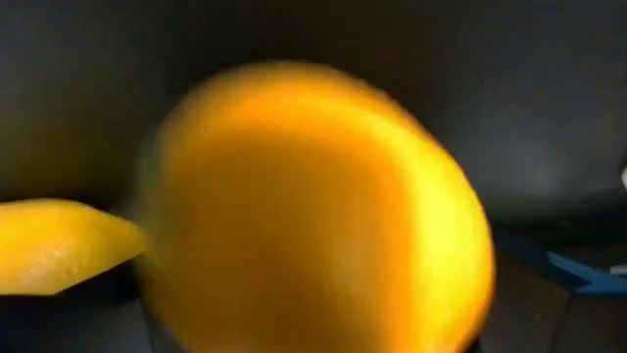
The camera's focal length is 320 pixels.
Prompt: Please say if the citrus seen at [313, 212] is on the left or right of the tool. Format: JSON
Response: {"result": "left"}

